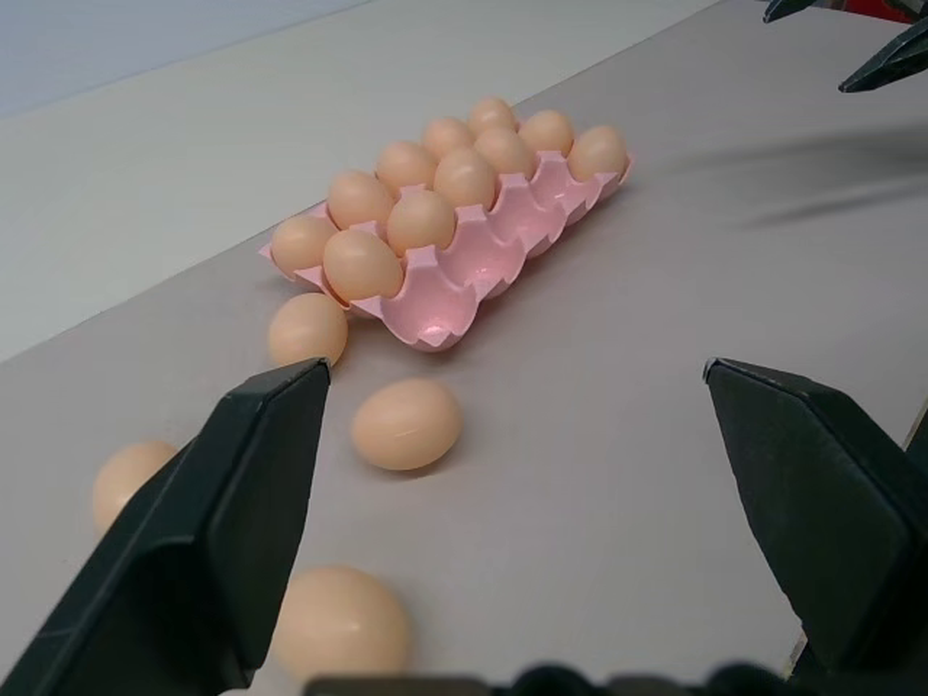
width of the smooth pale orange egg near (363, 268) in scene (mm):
39
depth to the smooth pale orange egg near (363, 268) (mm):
284
